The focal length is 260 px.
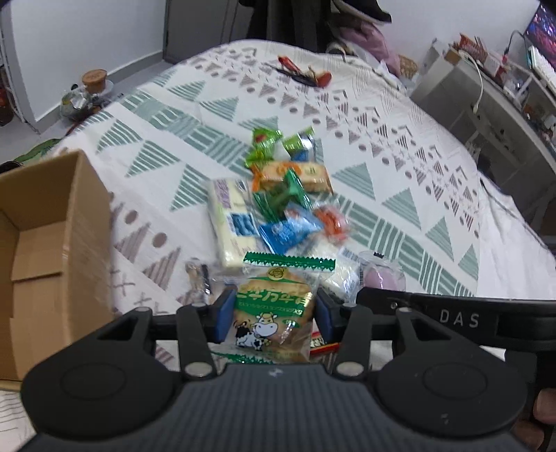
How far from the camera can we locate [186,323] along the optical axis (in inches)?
3.28

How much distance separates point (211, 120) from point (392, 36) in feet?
2.990

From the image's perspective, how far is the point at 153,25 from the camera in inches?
40.91

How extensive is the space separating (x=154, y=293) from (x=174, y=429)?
0.711 ft

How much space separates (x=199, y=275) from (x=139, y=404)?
0.681 feet

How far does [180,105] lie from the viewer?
1.249 ft

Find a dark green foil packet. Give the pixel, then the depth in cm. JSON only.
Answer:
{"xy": [281, 198], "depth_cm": 28.4}

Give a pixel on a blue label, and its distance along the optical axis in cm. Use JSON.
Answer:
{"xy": [230, 222], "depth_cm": 25.4}

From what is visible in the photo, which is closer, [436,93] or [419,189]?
[419,189]

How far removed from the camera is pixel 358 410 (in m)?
0.044

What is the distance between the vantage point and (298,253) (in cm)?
28.6

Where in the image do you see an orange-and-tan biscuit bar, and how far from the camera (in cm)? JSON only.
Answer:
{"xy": [316, 177], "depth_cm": 32.0}

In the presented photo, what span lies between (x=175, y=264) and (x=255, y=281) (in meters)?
0.132

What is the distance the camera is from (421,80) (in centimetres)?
56.6

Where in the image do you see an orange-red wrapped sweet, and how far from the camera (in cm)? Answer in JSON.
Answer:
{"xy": [331, 220], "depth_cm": 29.2}

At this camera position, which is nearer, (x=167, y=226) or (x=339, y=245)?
(x=167, y=226)

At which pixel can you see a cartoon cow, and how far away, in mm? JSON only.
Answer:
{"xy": [266, 329], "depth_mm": 128}

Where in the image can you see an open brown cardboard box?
(51, 250)

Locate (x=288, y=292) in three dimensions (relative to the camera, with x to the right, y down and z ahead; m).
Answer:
(0.008, 0.034, 0.141)

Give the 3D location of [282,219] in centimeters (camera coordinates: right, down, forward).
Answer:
(0.9, -1.4, 28.8)

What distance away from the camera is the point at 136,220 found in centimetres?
26.1

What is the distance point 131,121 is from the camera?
0.340 m

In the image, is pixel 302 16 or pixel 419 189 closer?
pixel 419 189
